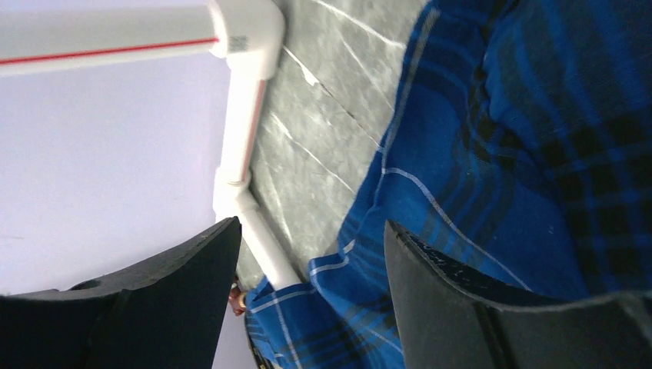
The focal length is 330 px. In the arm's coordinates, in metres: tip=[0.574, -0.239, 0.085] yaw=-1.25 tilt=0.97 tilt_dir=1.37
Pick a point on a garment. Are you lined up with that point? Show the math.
Garment: at (510, 173)
Going straight down, the gripper lands at: (382, 196)
Offset right in the image ~ 0.063 m
Offset up in the image ~ 0.039 m
Image right, in the arm's axes = (cos(yaw), sin(yaw)) = (cos(-1.25), sin(-1.25)) = (0.315, -0.949)
Image up, in the arm's axes = (-sin(yaw), cos(yaw)) = (0.949, 0.315)
Move = offset right * image right + offset up * image up = 0.063 * (0.315, -0.949) + 0.039 * (0.949, 0.315) = (0.057, -0.048) m
Target = tip + move = (0.574, -0.239) + (0.057, -0.048) = (0.631, -0.287) m
Distance to move = sqrt(0.057**2 + (-0.048)**2) = 0.075 m
Lined up (within 0.02 m)? 0.075 >= 0.02, so no
